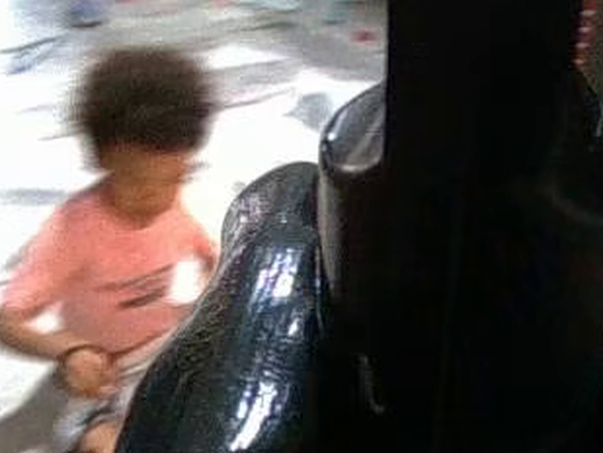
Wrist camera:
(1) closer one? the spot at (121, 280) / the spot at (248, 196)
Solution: spot at (248, 196)
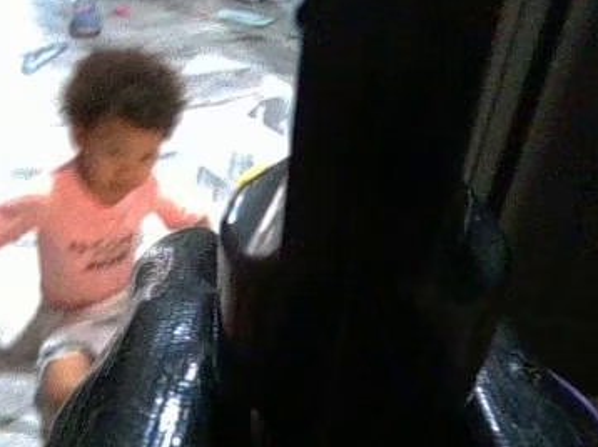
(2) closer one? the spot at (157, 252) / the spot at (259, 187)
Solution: spot at (259, 187)
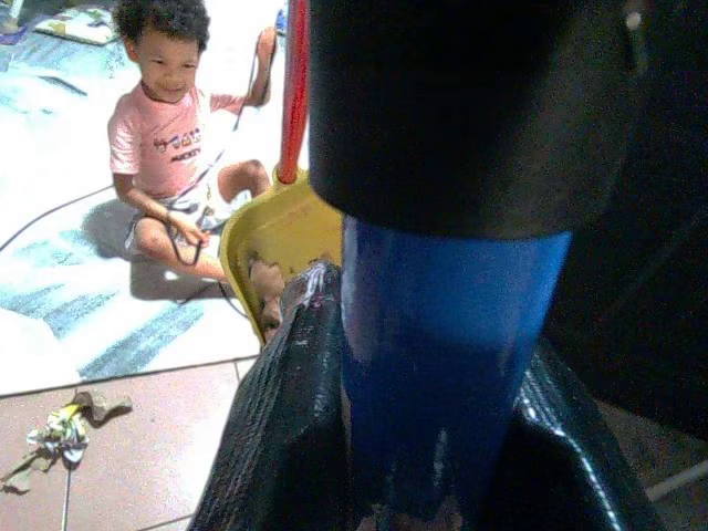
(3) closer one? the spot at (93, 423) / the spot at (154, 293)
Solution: spot at (93, 423)
